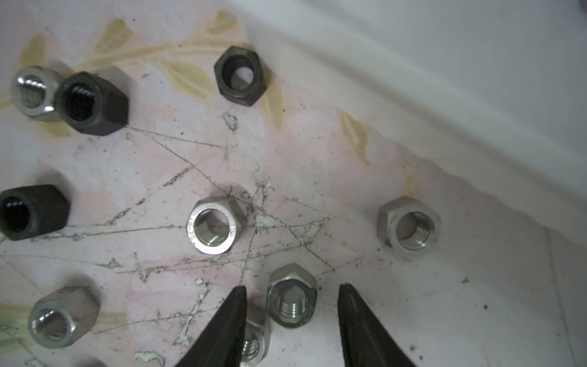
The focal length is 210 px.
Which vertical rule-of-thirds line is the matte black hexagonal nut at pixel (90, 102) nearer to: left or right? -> Left.
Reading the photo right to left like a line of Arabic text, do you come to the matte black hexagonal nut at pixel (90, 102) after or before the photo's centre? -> After.
